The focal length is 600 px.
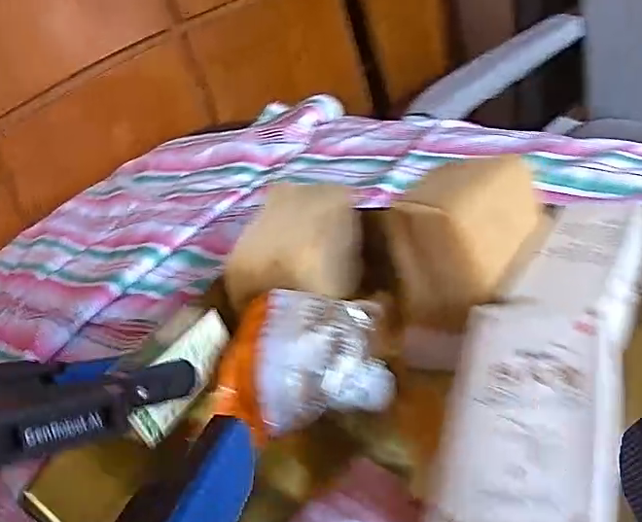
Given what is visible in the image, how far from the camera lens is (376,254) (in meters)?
0.395

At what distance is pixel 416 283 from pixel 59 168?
0.781 meters

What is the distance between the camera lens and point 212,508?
9.8cm

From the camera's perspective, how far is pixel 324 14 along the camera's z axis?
116.7 centimetres

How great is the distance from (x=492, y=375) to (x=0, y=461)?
17.0cm

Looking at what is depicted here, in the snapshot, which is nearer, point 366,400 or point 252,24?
point 366,400

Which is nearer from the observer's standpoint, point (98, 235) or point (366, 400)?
point (366, 400)

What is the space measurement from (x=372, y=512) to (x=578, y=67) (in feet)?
3.495

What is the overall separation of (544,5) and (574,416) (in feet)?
3.516

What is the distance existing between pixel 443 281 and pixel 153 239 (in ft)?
1.251

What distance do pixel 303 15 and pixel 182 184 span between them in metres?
0.586

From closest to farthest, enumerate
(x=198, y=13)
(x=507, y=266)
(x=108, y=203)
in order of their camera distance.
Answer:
(x=507, y=266), (x=108, y=203), (x=198, y=13)

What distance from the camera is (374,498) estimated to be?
19.8 cm

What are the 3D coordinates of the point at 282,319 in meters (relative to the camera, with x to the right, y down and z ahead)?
(-0.018, 0.027, 0.283)

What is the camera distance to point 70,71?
2.828ft

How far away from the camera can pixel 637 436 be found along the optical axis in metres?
0.096

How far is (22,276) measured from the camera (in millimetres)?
644

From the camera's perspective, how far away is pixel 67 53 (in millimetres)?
850

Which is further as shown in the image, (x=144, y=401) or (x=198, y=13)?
(x=198, y=13)

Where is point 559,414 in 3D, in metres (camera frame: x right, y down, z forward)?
(0.071, 0.047, 0.167)

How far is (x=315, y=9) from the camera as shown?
115.5 centimetres

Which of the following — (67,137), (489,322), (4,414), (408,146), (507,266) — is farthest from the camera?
(67,137)

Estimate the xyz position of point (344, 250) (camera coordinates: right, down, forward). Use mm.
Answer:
(15, -7, 371)
